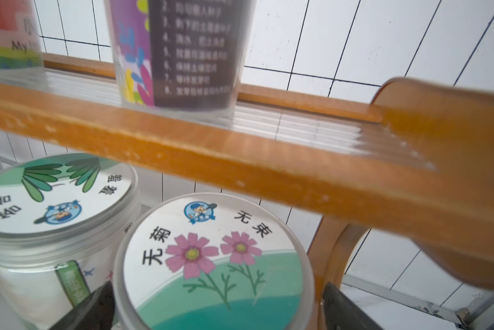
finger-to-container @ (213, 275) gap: 2.0 cm.
